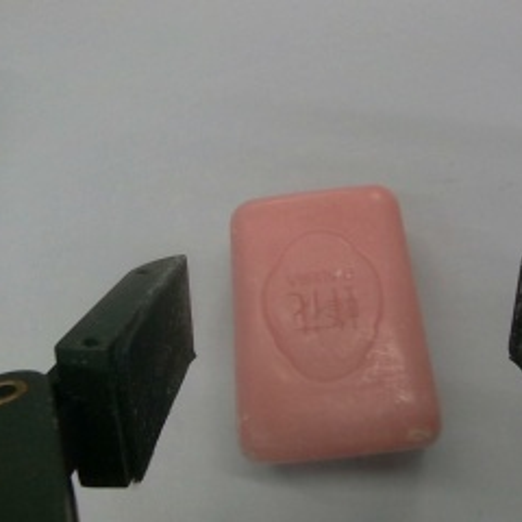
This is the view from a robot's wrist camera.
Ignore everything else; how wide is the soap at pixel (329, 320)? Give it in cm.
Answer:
Approximately 5.0 cm.
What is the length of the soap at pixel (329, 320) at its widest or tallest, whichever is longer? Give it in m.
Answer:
Maybe 0.074 m.
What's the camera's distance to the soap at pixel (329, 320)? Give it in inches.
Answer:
Maybe 5.0 in.
